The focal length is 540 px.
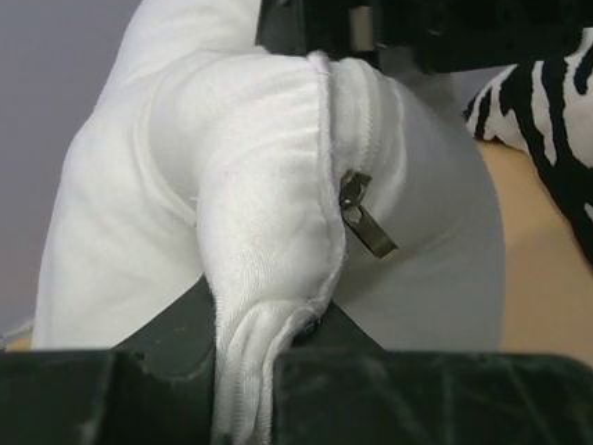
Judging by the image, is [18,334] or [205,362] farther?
[18,334]

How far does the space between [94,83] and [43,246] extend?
0.922 ft

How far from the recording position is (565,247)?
58.1 centimetres

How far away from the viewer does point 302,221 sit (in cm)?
10.1

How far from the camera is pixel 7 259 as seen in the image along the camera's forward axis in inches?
30.40

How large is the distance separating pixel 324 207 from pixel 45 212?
2.339 feet

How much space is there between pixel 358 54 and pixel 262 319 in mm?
66

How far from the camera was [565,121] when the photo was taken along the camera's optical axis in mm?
558

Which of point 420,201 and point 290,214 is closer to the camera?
point 290,214

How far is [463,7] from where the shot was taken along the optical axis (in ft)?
0.361

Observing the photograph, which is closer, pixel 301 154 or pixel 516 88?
pixel 301 154

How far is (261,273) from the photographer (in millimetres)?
94

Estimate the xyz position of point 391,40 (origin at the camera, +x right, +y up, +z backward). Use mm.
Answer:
(20, 38, -112)

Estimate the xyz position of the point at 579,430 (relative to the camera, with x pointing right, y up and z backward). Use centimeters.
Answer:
(1.6, -1.2, -3.2)

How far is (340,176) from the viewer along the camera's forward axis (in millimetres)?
113

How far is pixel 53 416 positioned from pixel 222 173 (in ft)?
0.261

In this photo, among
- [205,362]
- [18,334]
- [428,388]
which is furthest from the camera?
[18,334]

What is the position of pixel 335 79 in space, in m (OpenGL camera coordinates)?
(0.008, 0.031, -0.115)

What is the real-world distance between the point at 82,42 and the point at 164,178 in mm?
515

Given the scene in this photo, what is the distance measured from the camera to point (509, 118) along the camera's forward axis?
65.0 cm

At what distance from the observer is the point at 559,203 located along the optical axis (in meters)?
0.609

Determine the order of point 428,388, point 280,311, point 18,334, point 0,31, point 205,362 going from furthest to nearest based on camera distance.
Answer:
1. point 18,334
2. point 0,31
3. point 280,311
4. point 205,362
5. point 428,388

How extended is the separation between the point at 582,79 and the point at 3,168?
0.669 meters
